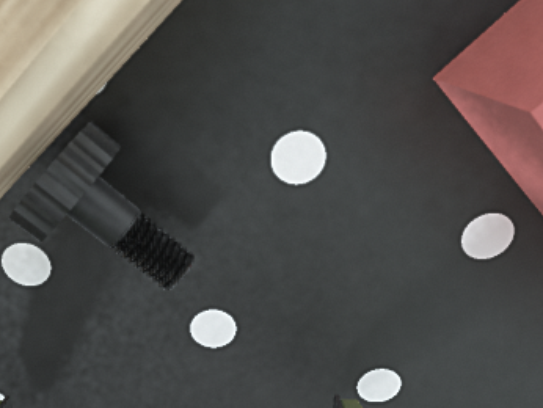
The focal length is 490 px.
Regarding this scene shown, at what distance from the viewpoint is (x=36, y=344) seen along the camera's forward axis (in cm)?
9.3

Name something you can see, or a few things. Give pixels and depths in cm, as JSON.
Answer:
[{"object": "bolt", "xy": [99, 209], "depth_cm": 7.0}]

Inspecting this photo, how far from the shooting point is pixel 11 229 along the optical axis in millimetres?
84

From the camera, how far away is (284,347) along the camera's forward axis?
9.9cm

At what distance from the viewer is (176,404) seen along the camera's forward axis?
0.334 ft

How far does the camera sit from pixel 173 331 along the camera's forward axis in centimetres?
9.5

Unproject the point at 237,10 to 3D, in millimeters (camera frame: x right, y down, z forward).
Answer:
(-5, -29, 75)

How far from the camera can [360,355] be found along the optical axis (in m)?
0.10

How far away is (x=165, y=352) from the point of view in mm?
97

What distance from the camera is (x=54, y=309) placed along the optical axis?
0.297 ft
